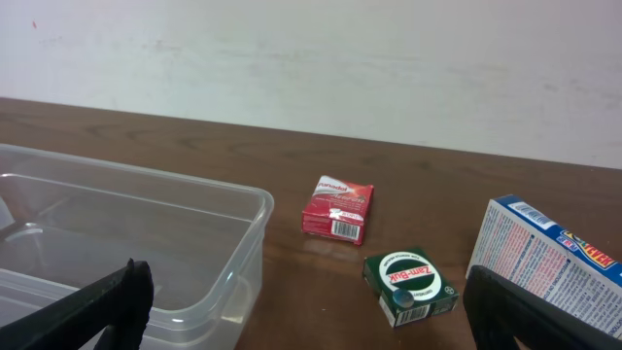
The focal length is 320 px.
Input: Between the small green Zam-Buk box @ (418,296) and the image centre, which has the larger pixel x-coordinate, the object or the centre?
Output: The object
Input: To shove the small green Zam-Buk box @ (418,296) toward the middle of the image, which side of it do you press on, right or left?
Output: Right
